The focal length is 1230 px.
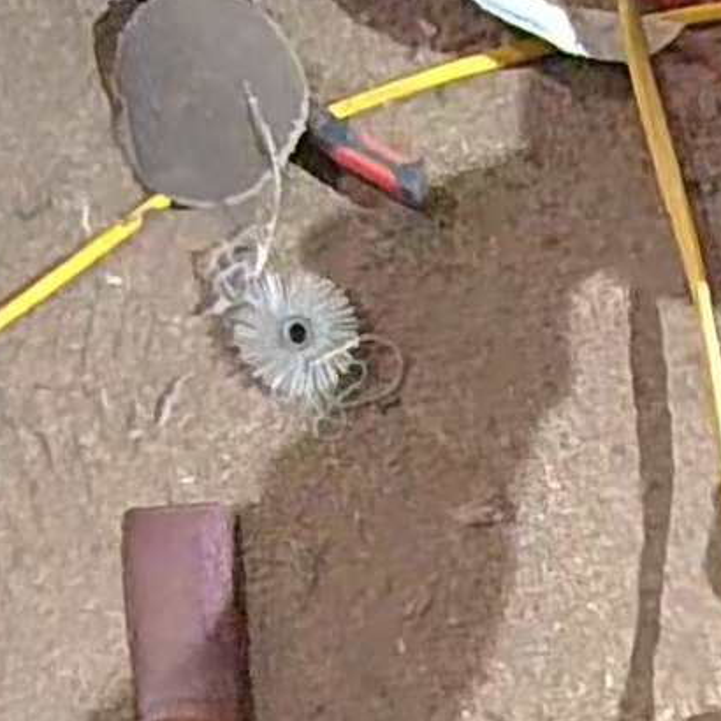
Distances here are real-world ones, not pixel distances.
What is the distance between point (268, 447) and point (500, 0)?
0.201 metres

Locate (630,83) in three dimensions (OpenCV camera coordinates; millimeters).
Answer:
(109, -112, 504)

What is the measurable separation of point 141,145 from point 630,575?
270 mm

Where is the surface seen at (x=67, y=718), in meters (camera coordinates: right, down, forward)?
(-0.123, 0.150, 0.512)

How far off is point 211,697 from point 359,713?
0.061 m

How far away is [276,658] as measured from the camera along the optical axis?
50.7 centimetres

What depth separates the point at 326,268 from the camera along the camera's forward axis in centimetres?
51.3

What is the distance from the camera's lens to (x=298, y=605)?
508 mm

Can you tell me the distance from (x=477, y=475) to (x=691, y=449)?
8.8 cm

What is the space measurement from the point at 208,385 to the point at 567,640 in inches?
7.17

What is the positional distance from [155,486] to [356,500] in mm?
85

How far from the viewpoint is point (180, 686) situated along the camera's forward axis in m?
0.507

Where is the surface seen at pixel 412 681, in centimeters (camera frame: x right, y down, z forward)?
(2.1, 13.3, 50.5)

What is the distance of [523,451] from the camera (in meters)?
0.508

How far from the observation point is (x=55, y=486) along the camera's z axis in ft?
1.709

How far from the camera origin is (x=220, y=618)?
1.663 ft

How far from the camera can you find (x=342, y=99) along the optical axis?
512 millimetres

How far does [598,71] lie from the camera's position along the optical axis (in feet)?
1.660
